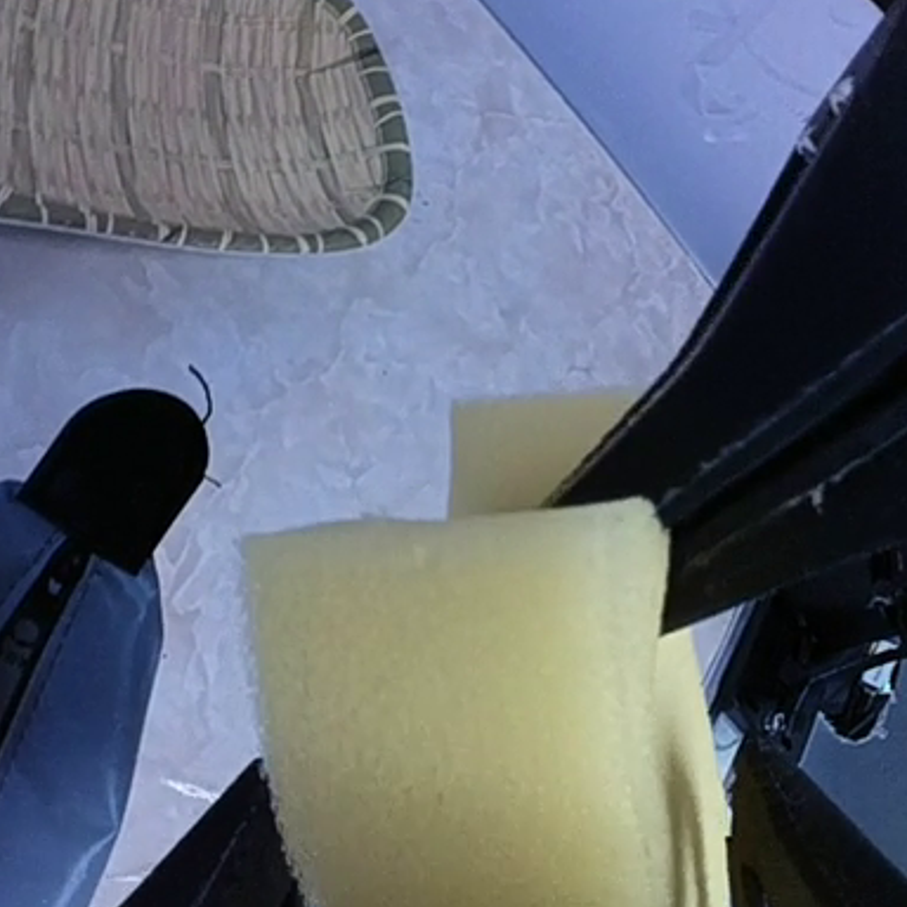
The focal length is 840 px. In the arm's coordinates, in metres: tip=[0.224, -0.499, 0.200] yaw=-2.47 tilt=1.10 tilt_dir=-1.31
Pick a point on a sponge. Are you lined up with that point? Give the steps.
Sponge: pixel (459, 735)
Where the gripper would land, going straight down: (147, 783)
Offset right in the picture: about -0.029 m, after correcting for the viewing angle (in raw pixels, the point is right of the landing spot)
Offset up in the picture: about 0.004 m
Picture right, in the arm's axes = (cos(yaw), sin(yaw)) = (cos(-2.47), sin(-2.47)) = (-0.783, -0.622)
Picture up, in the arm's axes = (-sin(yaw), cos(yaw)) = (0.622, -0.783)
Move = offset right * picture right + offset up * picture up = -0.029 * (-0.783, -0.622) + 0.004 * (0.622, -0.783) = (0.025, 0.015) m
Goal = tip + move = (0.224, -0.499) + (0.025, 0.015) = (0.249, -0.484) m
Length of the move = sqrt(0.025^2 + 0.015^2) = 0.029 m
Lined up (within 0.02 m)? 0.029 >= 0.02, so no
